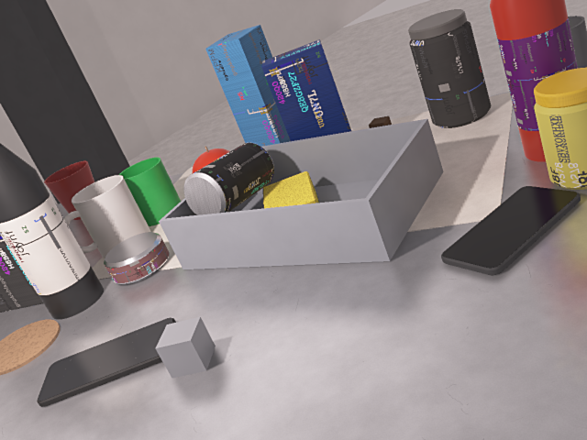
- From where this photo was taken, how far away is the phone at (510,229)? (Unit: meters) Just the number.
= 0.667
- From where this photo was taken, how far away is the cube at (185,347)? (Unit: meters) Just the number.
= 0.646
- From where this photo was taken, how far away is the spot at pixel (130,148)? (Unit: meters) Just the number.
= 4.146
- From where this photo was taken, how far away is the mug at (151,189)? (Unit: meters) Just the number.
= 1.041
